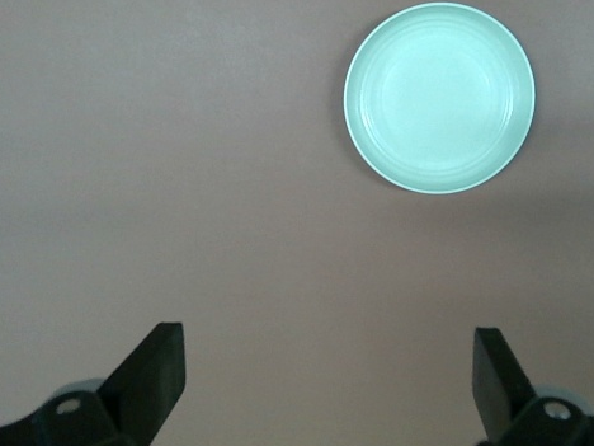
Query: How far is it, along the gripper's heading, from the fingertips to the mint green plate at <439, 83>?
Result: That'd be 38.1 centimeters.
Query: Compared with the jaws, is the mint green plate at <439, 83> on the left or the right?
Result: Looks like right.
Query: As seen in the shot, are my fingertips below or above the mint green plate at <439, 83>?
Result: The fingertips appear below the mint green plate at <439, 83> in the shot.
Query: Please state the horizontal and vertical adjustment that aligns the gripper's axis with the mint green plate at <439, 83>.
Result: Move the gripper 9.5 centimeters to the right and 11.8 centimeters up.
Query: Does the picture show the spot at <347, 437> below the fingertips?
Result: Yes.
